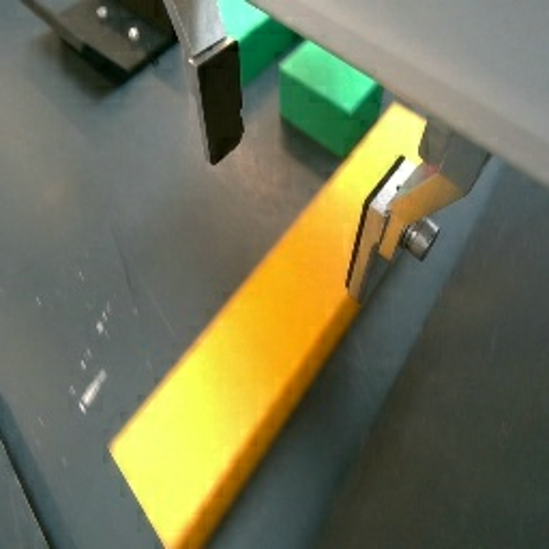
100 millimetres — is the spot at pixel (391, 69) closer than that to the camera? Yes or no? Yes
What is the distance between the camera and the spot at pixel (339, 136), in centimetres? Around 22.3 centimetres
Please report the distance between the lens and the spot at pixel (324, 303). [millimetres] Around 145 millimetres
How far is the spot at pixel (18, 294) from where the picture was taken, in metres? Around 0.200 metres
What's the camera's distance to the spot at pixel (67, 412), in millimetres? Around 168 millimetres
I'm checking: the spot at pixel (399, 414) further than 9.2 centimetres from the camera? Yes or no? Yes
